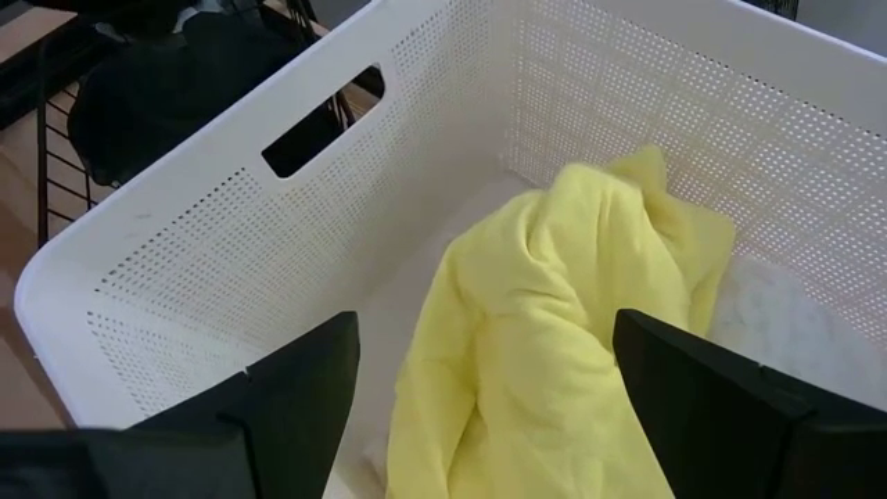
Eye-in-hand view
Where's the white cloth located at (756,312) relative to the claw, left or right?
Right
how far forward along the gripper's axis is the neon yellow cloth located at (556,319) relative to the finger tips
Approximately 8.9 cm
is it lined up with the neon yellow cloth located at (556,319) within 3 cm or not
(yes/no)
No
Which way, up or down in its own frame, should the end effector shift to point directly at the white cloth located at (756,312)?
Down
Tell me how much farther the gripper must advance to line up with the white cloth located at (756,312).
Approximately 11.5 cm
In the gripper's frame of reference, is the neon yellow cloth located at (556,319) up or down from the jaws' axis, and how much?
4.9 cm down
